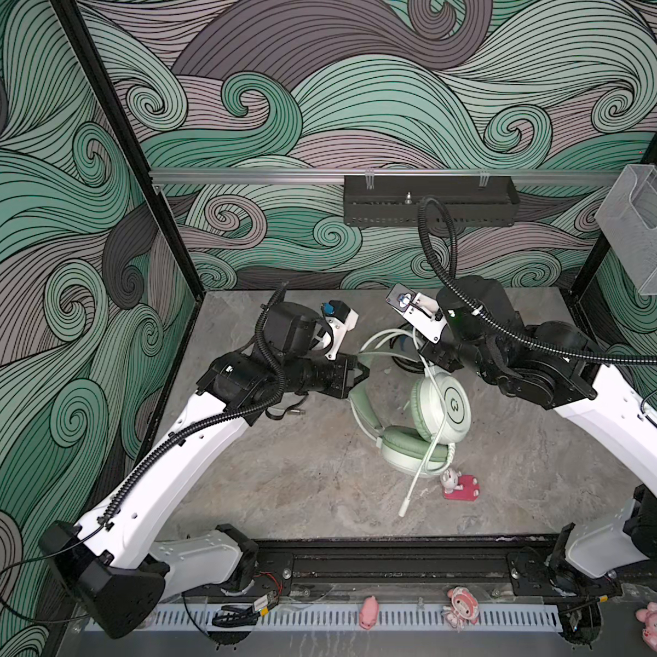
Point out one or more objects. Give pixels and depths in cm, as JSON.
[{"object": "pink pig plush toy", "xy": [656, 620], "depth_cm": 67.4}, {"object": "white slotted cable duct", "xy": [510, 615], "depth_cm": 71.2}, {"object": "small pink figure toy", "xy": [369, 612], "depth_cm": 70.0}, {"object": "black base rail", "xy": [546, 563], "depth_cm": 74.9}, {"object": "pink white doll toy", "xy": [464, 608], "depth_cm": 68.5}]
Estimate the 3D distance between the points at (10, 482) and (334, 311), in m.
0.576
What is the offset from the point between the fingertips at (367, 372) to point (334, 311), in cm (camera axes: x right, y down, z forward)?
-5.2, -10.4, -7.3
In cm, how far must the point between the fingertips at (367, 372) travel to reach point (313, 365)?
14.1
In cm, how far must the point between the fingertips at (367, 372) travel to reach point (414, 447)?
18.7
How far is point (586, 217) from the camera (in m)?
1.103
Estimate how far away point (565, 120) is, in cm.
90.1
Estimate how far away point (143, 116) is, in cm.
88.7
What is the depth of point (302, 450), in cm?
91.4
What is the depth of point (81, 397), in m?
0.782
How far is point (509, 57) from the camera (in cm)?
80.9
